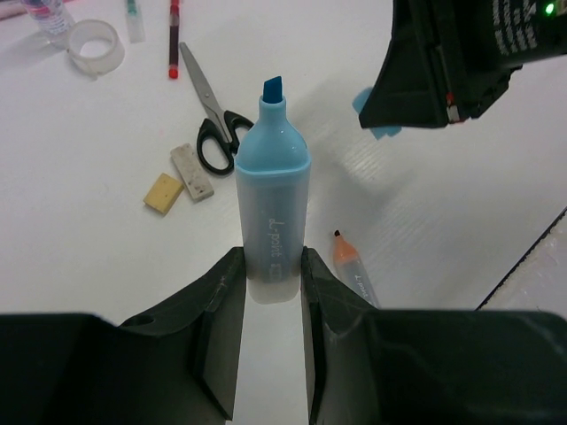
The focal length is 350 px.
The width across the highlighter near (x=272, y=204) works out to 0.022 m.
